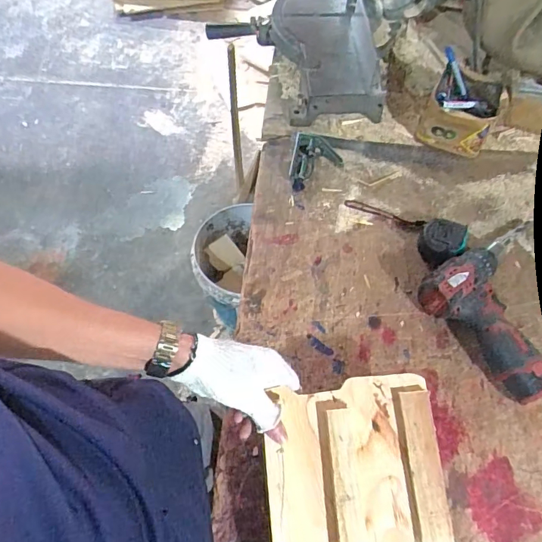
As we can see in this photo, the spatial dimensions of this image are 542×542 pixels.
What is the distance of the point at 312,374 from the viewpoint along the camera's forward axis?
22.82 inches

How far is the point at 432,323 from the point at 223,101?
1355mm

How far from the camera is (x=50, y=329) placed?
1.301 feet

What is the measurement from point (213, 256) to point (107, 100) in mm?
940

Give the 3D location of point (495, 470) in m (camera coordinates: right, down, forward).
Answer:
(0.259, 0.230, 0.522)

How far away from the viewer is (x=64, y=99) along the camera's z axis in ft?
5.849

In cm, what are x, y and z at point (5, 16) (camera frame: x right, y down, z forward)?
(-116.0, -111.1, 198.2)

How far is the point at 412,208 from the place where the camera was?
69.4 cm

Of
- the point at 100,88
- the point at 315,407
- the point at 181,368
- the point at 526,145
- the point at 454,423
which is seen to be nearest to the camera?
the point at 181,368

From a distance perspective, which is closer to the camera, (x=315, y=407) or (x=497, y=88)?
(x=315, y=407)

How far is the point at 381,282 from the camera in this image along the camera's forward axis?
63.9cm

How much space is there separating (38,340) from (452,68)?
71.3 cm

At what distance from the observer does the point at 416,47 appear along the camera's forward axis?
2.723ft

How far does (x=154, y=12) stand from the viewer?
1.887 meters

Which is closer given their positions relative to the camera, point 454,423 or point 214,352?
point 214,352

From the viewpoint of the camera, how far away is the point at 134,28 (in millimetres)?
1900

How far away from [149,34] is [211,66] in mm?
327

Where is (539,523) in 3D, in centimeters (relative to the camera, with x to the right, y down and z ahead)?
(29.5, 27.7, 49.7)

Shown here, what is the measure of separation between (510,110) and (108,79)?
1.633 meters

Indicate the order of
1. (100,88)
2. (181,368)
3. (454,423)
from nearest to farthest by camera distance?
1. (181,368)
2. (454,423)
3. (100,88)

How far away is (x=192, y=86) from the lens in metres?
1.770

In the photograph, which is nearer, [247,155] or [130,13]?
[247,155]

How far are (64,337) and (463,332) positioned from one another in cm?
46.9
